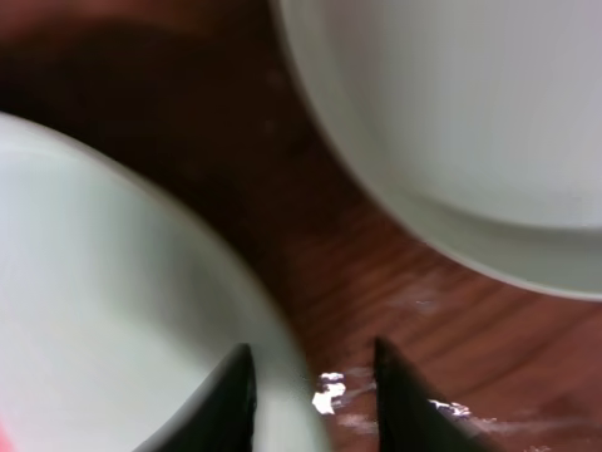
<question>How far off is the spot at x=548, y=211 from whoever took this picture? Measure in inches. Return JSON.</question>
<answer>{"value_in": 4.9}</answer>
<question>Say how far the spot at x=548, y=211 is from the spot at x=571, y=80. Measure in inches. Return JSON.</question>
<answer>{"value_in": 1.6}</answer>
<question>Camera distance of the spot at x=571, y=80? Measure in inches. Return JSON.</question>
<answer>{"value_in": 4.8}</answer>
<question>depth of the spot at x=422, y=269
Measure in inches. Return JSON.</question>
<answer>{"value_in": 5.2}</answer>
<question>In this image, is the spot at x=396, y=314 over 11 inches away from the camera? Return JSON.</question>
<answer>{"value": false}</answer>
<question>From this vantage point, how far off is the spot at x=472, y=310? Measure in inches. Return JSON.</question>
<answer>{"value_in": 5.2}</answer>
<question>Say the depth of the spot at x=241, y=219. Measure in inches. Return JSON.</question>
<answer>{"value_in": 5.2}</answer>
<question>What distance separates the spot at x=396, y=314 from the spot at x=241, y=219? Measure in inches. Return JSON.</question>
<answer>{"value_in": 2.4}</answer>
